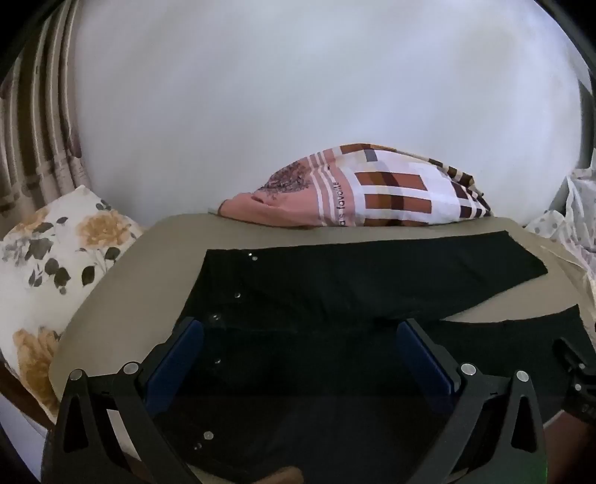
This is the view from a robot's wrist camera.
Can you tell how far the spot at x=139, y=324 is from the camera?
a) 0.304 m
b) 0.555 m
a

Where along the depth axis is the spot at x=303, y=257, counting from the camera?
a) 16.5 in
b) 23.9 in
a

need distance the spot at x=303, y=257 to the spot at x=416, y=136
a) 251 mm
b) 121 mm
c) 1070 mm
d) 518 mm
d

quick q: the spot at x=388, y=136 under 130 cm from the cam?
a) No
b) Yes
b

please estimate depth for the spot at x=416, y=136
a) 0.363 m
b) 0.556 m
b

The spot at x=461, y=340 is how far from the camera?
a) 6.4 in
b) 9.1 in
b

